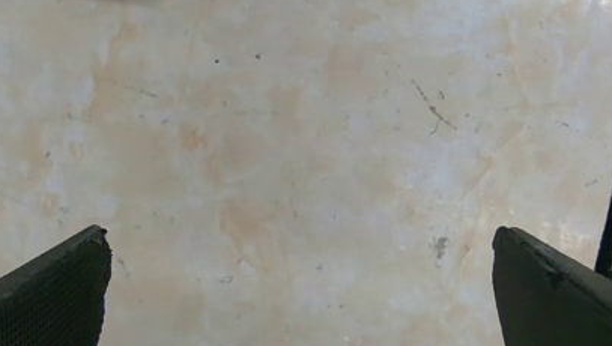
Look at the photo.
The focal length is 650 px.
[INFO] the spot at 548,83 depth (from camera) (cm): 31.6
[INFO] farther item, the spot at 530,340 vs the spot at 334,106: spot at 334,106
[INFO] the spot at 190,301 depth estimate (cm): 32.5
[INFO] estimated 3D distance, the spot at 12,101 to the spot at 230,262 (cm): 13.4
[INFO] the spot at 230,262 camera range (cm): 32.3
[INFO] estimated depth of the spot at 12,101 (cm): 31.8
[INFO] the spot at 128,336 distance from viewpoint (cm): 32.6
